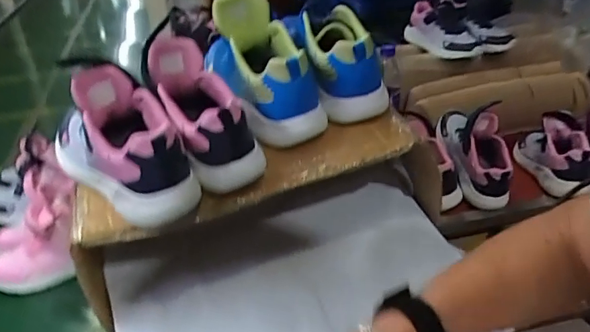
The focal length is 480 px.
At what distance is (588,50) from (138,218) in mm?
1285

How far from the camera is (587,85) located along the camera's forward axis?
1.12m

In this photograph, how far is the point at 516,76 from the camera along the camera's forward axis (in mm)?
1121

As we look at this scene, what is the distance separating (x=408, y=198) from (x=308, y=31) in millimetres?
262

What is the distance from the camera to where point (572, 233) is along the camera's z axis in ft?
1.18

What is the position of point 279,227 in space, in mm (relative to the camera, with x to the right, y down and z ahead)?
(-20, 80, 620)

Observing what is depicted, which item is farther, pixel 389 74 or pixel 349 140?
pixel 389 74

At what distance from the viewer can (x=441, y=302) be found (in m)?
0.34

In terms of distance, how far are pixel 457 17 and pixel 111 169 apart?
1.00 m

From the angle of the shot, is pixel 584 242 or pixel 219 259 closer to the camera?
pixel 584 242

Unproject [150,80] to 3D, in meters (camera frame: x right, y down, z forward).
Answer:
(-0.153, -0.091, 0.506)

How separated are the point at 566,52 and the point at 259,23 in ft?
3.20

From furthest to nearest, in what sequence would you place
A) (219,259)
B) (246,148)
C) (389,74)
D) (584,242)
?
(389,74) → (219,259) → (246,148) → (584,242)

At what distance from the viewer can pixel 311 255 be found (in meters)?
0.59

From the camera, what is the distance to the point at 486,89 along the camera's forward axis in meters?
1.09

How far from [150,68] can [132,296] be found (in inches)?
10.11

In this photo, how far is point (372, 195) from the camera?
65.3 centimetres

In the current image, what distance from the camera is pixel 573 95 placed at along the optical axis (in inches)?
43.43

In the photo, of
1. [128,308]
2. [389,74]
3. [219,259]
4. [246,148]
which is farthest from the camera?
[389,74]

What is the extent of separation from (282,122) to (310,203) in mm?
166

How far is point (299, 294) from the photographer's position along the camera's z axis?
546mm

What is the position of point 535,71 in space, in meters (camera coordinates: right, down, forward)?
(0.574, -0.226, 1.143)

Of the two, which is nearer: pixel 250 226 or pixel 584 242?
pixel 584 242
